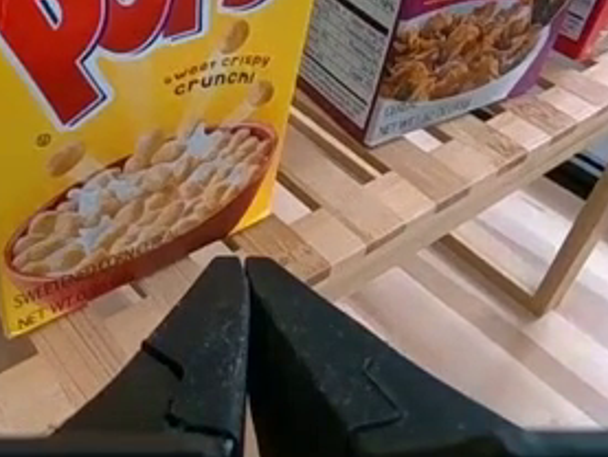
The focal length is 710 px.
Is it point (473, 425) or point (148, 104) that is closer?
point (473, 425)

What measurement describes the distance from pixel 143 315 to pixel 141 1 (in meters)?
0.07

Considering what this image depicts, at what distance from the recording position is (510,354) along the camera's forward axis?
0.39 m

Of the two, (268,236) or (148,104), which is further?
(268,236)

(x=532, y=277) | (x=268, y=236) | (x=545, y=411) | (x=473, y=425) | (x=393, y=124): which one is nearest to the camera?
(x=473, y=425)

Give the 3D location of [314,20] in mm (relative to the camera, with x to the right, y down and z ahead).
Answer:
(3, -60, 206)

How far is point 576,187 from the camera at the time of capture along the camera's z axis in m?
0.48

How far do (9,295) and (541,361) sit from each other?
0.31m

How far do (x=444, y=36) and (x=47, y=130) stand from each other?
117mm

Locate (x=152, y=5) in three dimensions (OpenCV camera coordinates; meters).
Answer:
(-0.025, -0.037, 0.114)

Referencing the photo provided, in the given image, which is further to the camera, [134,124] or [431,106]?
[431,106]

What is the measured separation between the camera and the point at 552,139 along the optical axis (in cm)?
23.0

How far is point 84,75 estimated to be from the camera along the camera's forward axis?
0.370 feet

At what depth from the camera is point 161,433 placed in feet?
0.19

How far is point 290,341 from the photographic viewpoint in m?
0.08

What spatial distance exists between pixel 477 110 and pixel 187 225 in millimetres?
114

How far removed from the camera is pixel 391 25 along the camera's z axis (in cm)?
18.2

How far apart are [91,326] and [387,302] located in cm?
26.4

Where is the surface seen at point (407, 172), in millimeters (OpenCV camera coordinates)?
(28, -16, 206)

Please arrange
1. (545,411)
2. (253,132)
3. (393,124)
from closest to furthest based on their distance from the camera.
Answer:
(253,132), (393,124), (545,411)

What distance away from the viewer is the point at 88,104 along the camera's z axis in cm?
11.7

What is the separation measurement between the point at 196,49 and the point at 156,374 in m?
0.07

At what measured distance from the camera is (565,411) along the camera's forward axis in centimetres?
36.9
